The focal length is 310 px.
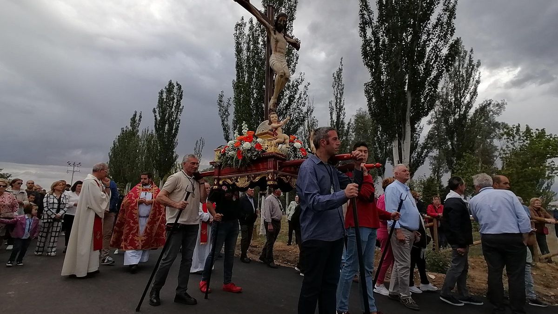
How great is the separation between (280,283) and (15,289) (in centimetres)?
381

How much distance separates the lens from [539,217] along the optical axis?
20.9 ft

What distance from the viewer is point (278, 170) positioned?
375 cm

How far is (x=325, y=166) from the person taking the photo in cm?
273

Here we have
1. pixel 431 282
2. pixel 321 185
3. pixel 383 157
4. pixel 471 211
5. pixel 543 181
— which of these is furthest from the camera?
pixel 543 181

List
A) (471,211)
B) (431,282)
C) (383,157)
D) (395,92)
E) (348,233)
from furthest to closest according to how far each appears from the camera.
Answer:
1. (383,157)
2. (395,92)
3. (431,282)
4. (471,211)
5. (348,233)

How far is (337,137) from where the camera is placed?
2.77 metres

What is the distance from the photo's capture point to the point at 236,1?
17.8ft

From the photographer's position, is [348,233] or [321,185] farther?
[348,233]

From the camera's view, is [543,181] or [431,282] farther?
[543,181]

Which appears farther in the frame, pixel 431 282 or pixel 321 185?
pixel 431 282

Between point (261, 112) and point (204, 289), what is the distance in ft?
31.6

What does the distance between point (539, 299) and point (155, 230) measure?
272 inches

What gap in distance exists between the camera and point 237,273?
5.99m

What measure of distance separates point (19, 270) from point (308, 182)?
5708mm

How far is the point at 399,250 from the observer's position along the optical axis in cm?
423

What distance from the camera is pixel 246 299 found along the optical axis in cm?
429

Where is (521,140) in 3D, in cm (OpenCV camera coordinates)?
(1528, -105, 1964)

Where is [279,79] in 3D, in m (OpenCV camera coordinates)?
(0.01, -1.35, 5.42)

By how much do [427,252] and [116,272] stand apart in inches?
248

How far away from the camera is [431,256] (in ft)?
21.9

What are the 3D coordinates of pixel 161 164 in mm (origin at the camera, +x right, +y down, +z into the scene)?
(-7624, 513, 20281)

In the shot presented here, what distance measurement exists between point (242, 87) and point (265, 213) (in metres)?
7.81
